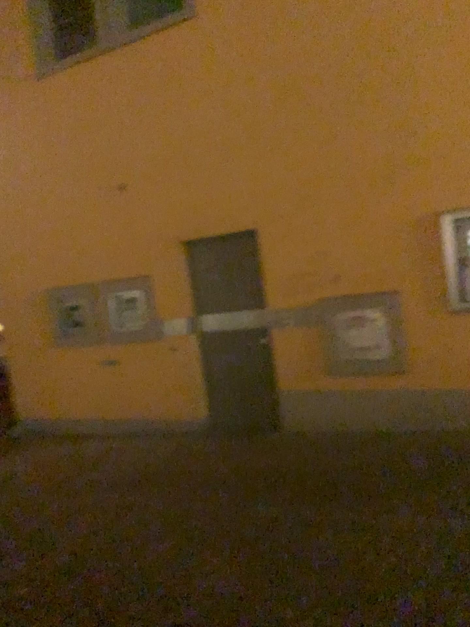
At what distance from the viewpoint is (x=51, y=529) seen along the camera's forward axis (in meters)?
3.77

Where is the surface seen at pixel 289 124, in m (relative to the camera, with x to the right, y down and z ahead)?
(0.50, -1.64, 4.79)

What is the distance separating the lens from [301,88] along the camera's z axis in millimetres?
4707

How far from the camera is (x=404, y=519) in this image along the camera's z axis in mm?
3160

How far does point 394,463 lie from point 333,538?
1.16 m

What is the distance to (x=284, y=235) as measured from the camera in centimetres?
495

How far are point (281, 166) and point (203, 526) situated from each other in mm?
3137

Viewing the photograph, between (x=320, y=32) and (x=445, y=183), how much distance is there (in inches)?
67.2

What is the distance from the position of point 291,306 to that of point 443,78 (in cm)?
226

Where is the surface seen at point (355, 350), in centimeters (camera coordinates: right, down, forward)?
(108, 39, 474)

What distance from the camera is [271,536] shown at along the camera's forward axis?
10.4 feet

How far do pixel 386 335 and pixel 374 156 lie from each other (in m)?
1.53

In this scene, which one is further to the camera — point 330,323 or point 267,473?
point 330,323

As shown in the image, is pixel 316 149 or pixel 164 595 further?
pixel 316 149

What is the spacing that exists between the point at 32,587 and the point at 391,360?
126 inches

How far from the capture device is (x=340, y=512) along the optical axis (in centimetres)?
336

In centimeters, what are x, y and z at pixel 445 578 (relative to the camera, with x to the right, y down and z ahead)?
(102, 131, 255)

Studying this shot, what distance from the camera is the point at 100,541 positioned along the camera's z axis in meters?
3.45

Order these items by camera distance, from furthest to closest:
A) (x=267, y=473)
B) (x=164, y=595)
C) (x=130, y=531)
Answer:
(x=267, y=473) > (x=130, y=531) > (x=164, y=595)

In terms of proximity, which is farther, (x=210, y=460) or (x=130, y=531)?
(x=210, y=460)

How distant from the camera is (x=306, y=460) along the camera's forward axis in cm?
435

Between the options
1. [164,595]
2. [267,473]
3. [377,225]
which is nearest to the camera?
[164,595]

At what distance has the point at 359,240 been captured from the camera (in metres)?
4.62
